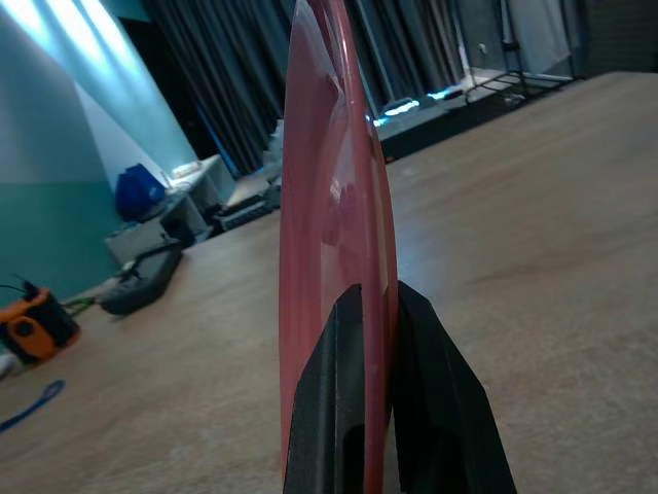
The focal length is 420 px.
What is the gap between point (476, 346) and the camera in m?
0.27

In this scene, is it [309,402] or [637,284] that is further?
[637,284]

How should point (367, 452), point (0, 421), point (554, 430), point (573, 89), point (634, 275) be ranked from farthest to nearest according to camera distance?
1. point (573, 89)
2. point (0, 421)
3. point (634, 275)
4. point (554, 430)
5. point (367, 452)

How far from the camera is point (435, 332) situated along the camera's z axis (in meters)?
0.08

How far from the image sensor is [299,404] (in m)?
0.07

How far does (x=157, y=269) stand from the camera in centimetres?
68.7

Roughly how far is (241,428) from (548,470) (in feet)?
0.65

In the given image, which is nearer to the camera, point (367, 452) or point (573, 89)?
point (367, 452)

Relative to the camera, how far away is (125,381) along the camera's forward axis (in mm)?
437

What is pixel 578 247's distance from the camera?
12.40 inches

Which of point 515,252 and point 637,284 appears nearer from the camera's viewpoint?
point 637,284

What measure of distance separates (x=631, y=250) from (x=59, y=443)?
19.89 inches

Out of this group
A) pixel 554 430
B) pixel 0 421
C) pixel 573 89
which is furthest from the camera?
pixel 573 89

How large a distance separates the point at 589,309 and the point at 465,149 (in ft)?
1.43

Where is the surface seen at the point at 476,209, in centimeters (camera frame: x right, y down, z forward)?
(16.0, -3.5, 44.9)

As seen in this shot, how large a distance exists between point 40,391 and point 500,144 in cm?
69.4

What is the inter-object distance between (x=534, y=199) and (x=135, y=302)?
55.7cm

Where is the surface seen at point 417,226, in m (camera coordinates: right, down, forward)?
(0.100, -0.016, 0.469)

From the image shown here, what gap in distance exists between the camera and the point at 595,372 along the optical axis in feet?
0.71

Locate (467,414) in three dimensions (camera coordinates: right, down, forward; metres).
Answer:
(0.022, 0.028, 0.067)

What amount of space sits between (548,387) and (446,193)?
33.2 cm

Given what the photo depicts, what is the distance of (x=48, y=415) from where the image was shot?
44.5 centimetres

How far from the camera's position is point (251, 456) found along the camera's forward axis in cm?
26.8
